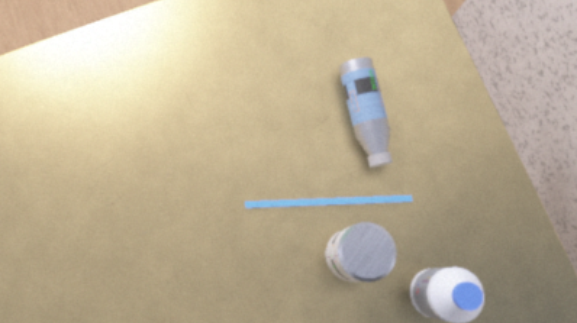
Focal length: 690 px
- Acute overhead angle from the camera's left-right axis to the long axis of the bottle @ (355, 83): 78 degrees
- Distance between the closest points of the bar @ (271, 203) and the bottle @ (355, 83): 3.8 cm
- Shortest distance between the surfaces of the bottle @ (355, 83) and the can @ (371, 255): 8.1 cm
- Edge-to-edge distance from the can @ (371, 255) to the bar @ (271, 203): 3.2 cm
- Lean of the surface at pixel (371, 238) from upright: 90 degrees
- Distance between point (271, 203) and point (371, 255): 17.3 cm
